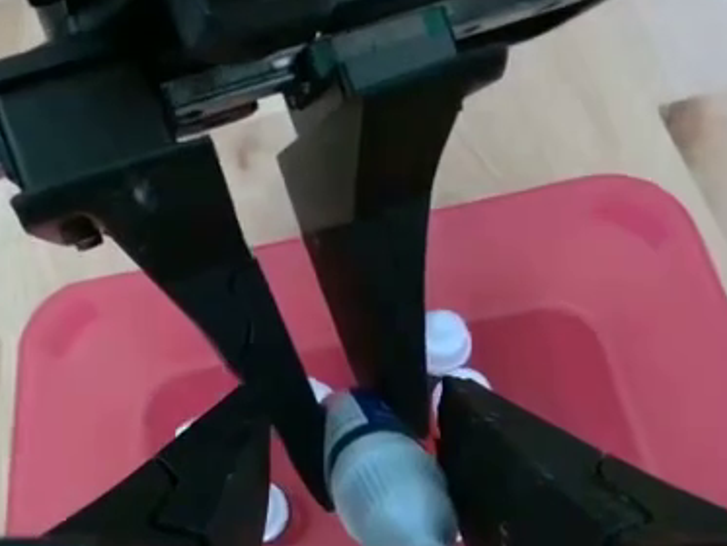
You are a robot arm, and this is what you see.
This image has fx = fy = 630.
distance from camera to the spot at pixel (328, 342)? 23.6cm
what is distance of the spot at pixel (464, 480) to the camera 9.3cm
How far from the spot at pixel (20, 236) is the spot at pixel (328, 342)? 15.8cm
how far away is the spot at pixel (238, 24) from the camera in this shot 8.7cm
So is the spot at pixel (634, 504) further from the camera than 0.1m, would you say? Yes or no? No
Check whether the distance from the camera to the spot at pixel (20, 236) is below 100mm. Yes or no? No
